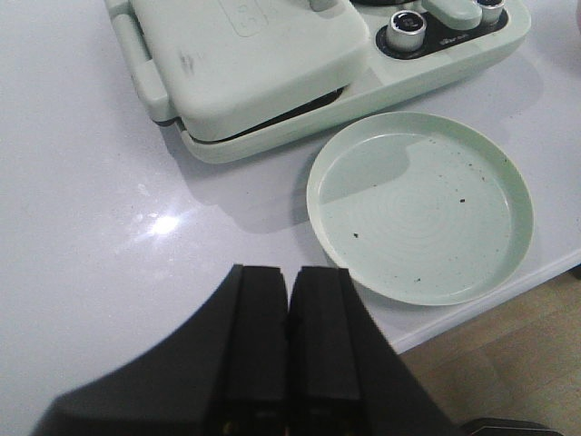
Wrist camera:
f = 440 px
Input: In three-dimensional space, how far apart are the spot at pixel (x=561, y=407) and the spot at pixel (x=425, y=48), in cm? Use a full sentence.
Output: The straight-line distance between the spot at pixel (x=561, y=407) and the spot at pixel (x=425, y=48) is 97 cm.
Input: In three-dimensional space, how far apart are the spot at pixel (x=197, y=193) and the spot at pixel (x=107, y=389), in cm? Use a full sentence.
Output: The straight-line distance between the spot at pixel (x=197, y=193) and the spot at pixel (x=107, y=389) is 35 cm.
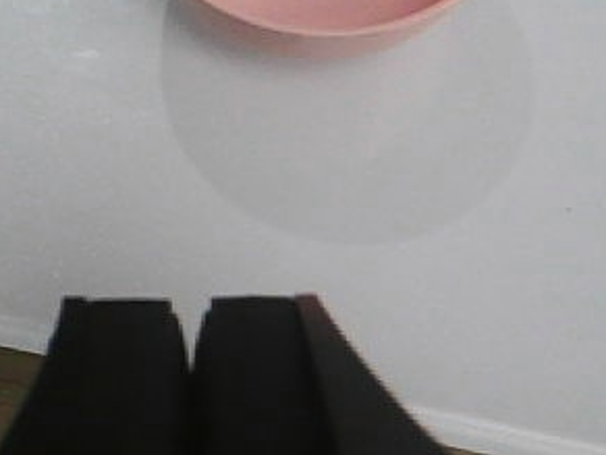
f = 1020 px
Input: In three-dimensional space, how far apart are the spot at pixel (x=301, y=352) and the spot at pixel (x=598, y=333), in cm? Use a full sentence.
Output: The straight-line distance between the spot at pixel (x=301, y=352) and the spot at pixel (x=598, y=333) is 28 cm.
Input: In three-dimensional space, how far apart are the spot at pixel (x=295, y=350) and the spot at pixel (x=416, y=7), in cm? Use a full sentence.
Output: The straight-line distance between the spot at pixel (x=295, y=350) and the spot at pixel (x=416, y=7) is 28 cm.
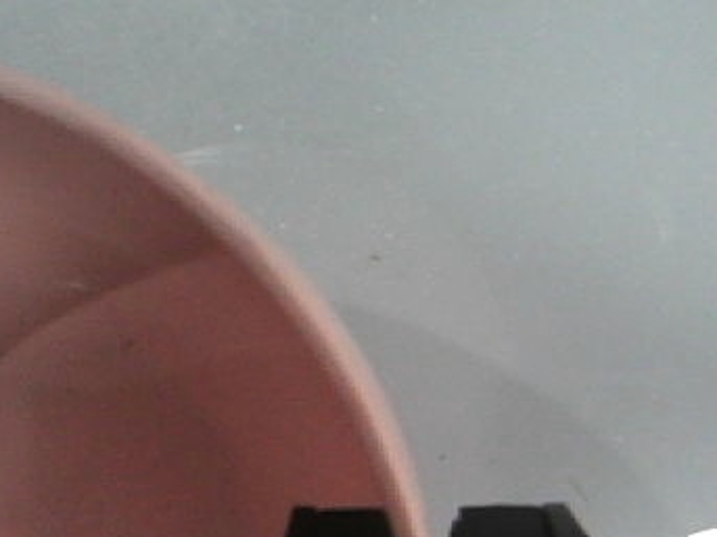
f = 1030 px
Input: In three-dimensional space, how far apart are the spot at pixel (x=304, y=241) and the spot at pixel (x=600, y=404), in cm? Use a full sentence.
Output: The straight-line distance between the spot at pixel (x=304, y=241) and the spot at pixel (x=600, y=404) is 6 cm.
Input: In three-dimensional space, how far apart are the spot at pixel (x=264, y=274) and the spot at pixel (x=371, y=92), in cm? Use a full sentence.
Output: The straight-line distance between the spot at pixel (x=264, y=274) and the spot at pixel (x=371, y=92) is 4 cm.
